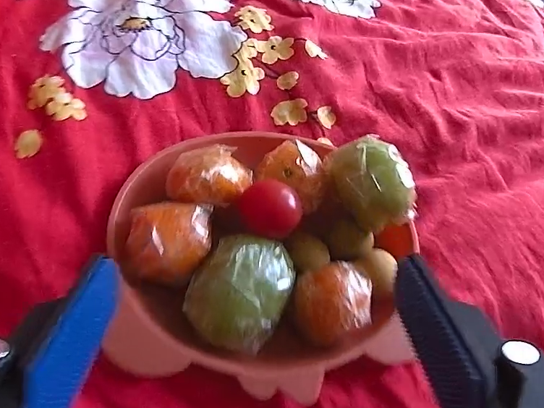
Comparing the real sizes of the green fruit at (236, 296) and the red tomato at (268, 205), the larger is the green fruit.
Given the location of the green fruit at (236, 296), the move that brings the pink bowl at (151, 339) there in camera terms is 4cm to the right, 2cm up and 0cm forward.
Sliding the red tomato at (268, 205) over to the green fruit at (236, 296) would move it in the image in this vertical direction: down.
